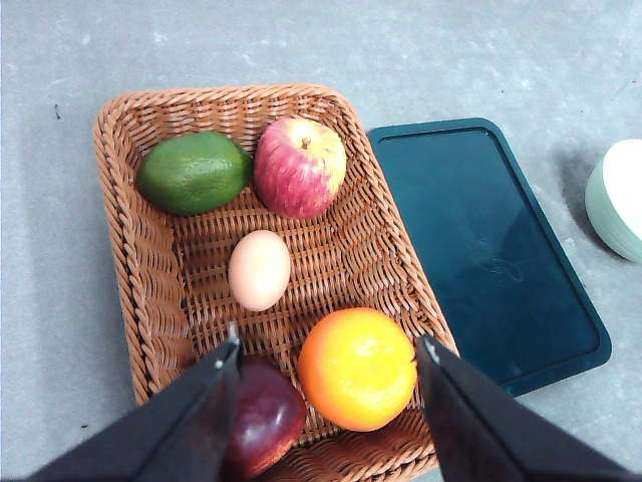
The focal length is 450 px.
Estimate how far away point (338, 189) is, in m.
0.353
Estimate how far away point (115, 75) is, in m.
0.411
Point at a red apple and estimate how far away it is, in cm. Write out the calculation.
Location: (299, 158)
Opposite edges: (296, 217), (303, 118)
Apparent span = sqrt((303 - 296)^2 + (217 - 118)^2) = 99 px
True span ≈ 7.5 cm
Distance from the camera = focal length * true span / apparent span = 450 * 7.5 / 99 = 34.1 cm
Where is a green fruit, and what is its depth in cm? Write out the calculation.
Location: (193, 173)
Opposite edges: (137, 187), (251, 159)
Apparent span = sqrt((251 - 137)^2 + (187 - 159)^2) = 117 px
True span ≈ 8.4 cm
Distance from the camera = focal length * true span / apparent span = 450 * 8.4 / 117 = 32.3 cm
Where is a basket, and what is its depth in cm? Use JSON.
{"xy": [353, 253], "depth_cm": 37.1}
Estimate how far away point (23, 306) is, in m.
0.312
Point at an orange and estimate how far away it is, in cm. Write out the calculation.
Location: (357, 367)
Opposite edges: (315, 325), (400, 410)
Apparent span = sqrt((400 - 315)^2 + (410 - 325)^2) = 120 px
True span ≈ 7.5 cm
Distance from the camera = focal length * true span / apparent span = 450 * 7.5 / 120 = 28.1 cm
